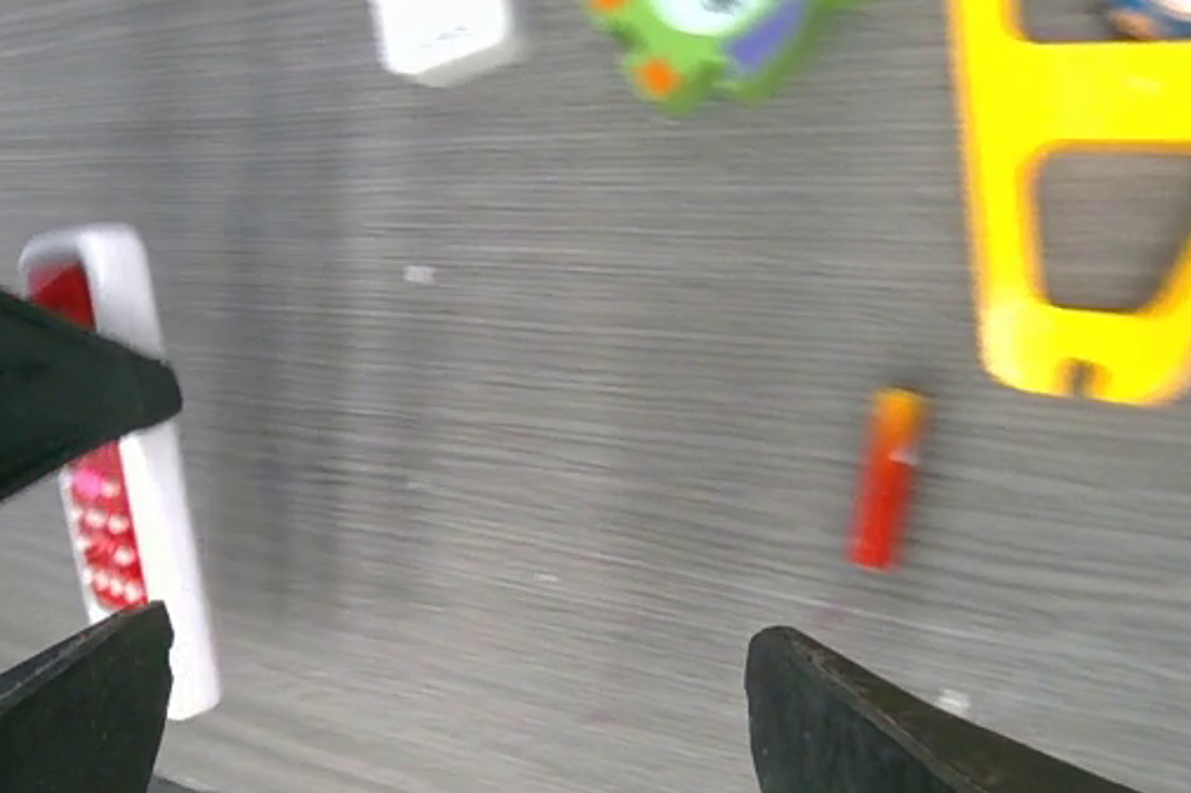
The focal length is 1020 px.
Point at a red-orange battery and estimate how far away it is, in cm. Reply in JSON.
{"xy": [902, 403], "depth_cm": 23.6}
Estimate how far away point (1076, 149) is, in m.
0.21
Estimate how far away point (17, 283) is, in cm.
38.8
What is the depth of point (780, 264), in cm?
25.4
